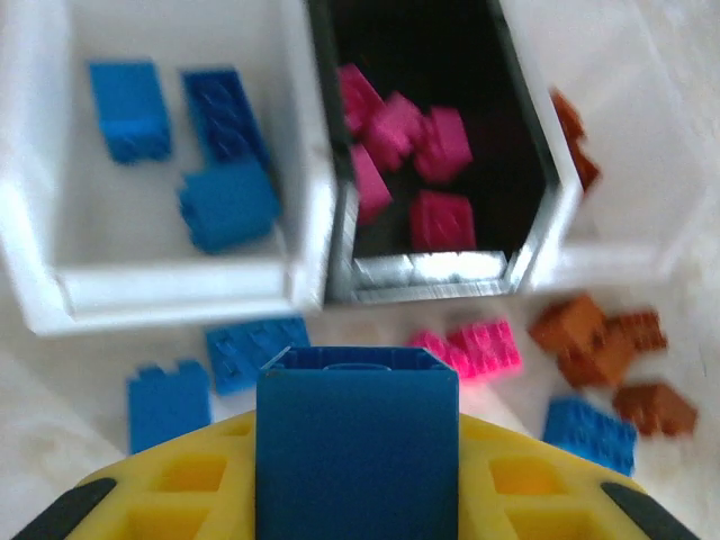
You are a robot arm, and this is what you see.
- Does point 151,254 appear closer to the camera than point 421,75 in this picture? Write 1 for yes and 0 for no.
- 1
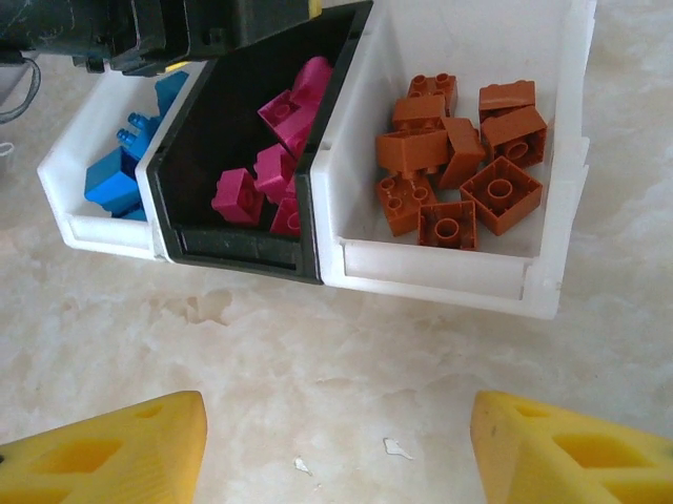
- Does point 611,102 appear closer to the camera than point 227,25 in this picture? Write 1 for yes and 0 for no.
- 0
